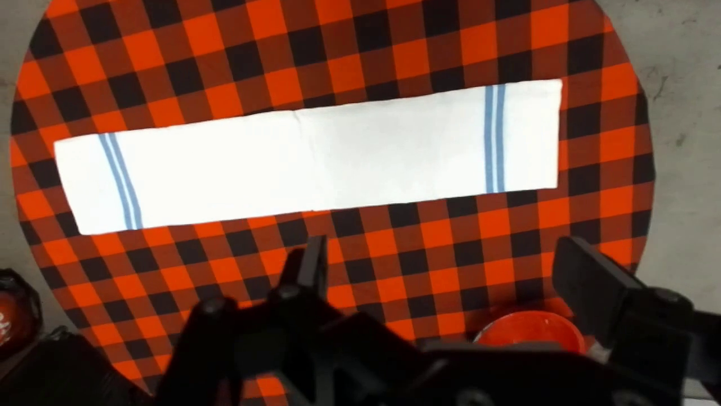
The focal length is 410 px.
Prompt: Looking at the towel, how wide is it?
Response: ~142 mm

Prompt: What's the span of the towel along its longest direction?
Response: ~678 mm

